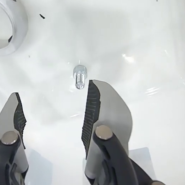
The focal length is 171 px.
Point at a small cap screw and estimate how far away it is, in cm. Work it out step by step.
Location: (78, 77)
Edge pixels: (80, 64), (80, 89)
Apparent size = 89 - 64 = 25 px
Physical size ≈ 2.2 cm
Distance from the camera = focal length × physical size / apparent size = 171 × 2.2 / 25 = 15.0 cm
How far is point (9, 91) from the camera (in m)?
0.178
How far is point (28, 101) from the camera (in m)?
0.187
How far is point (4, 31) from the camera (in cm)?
13.1
